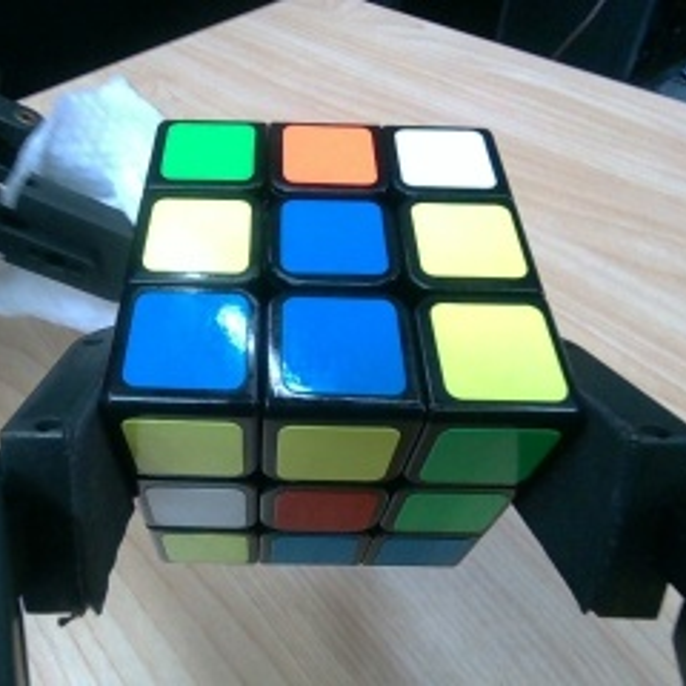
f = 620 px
Which of the small multicoloured cube and the white wipe is the camera farther from?
the white wipe
Please compute the straight-line distance between the white wipe @ (87, 150) and the small multicoloured cube @ (338, 401).
11.0 centimeters
Quick check: width of the small multicoloured cube?
4.8 centimeters
